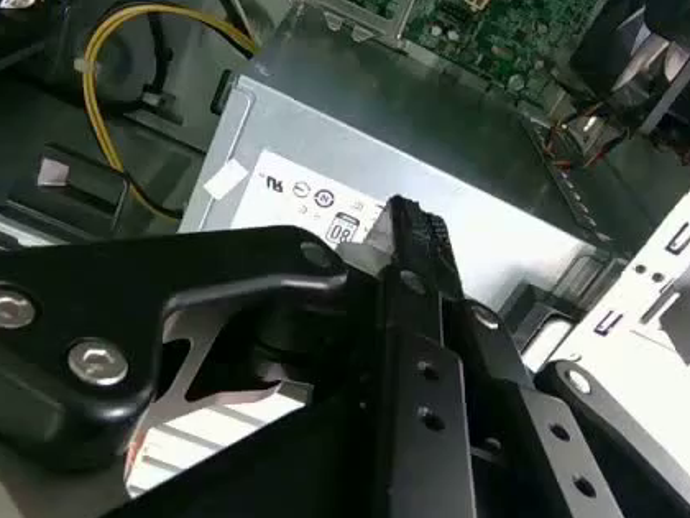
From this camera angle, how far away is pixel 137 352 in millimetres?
77

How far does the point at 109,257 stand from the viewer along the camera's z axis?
0.091 meters

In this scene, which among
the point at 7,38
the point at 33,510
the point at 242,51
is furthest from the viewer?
the point at 242,51

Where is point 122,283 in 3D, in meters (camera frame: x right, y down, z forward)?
(-0.030, 0.003, 0.087)

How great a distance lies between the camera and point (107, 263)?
8.9 centimetres

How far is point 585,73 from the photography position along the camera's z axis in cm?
26.4

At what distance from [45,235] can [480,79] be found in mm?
229

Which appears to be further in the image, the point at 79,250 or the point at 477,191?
the point at 477,191

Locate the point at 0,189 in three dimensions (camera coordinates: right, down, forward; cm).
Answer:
(-13.8, -2.8, 26.4)

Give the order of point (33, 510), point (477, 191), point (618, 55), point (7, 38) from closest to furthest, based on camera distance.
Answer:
point (33, 510)
point (477, 191)
point (618, 55)
point (7, 38)

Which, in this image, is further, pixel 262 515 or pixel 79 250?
pixel 79 250

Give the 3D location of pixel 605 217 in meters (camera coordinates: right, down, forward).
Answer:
(0.102, -0.016, 0.252)

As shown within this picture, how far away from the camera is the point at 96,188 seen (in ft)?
0.754

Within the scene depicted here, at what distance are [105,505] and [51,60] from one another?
33.6cm

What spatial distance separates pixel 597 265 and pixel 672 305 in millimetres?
226

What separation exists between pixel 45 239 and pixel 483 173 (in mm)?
155

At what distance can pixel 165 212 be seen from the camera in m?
0.298

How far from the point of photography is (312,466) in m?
0.077

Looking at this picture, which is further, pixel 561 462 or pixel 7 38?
pixel 7 38

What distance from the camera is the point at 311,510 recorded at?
71 millimetres

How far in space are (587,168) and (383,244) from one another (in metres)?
0.178

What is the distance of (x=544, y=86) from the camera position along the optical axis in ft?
1.099

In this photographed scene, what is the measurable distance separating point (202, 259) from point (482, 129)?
0.210 meters
